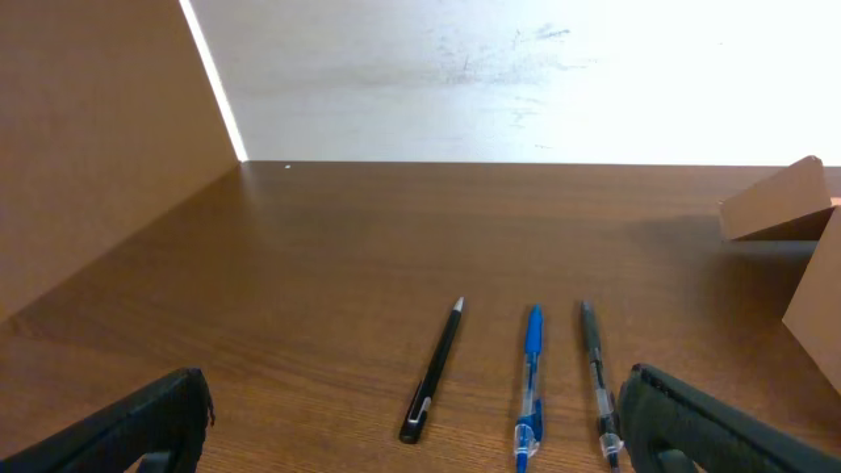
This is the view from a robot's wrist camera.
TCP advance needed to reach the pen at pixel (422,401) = 14 cm
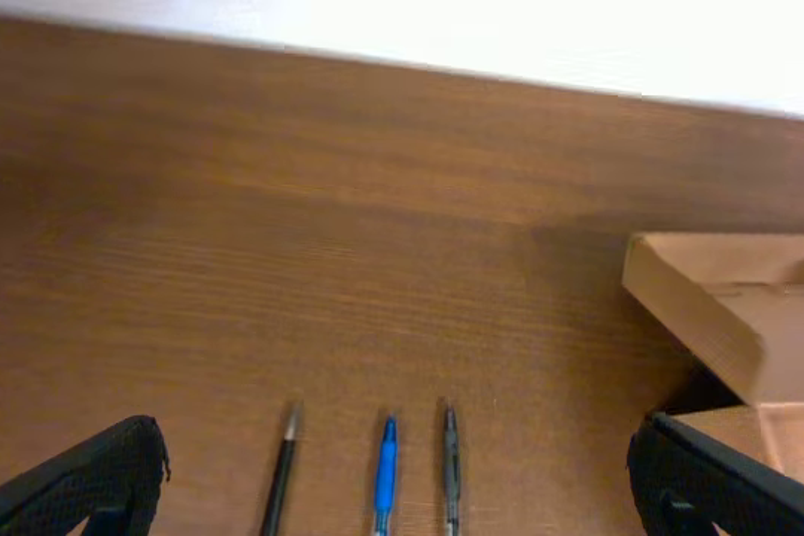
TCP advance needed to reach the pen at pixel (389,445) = 16 cm
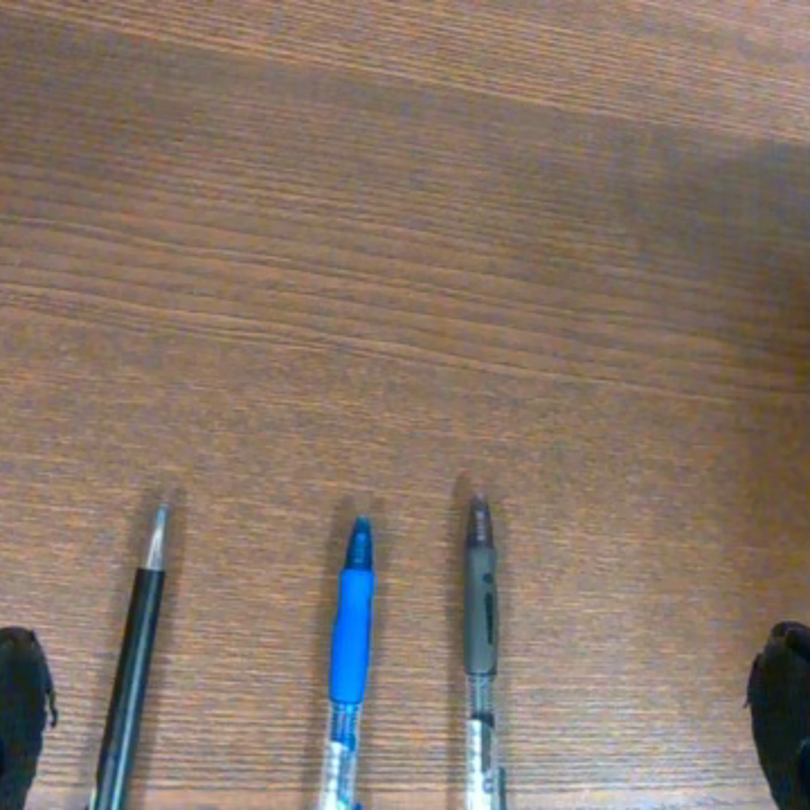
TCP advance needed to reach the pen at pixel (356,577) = 11 cm
